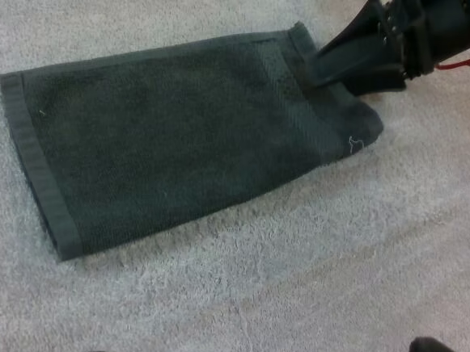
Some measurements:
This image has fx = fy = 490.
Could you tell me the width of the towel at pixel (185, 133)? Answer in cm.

14.4 cm

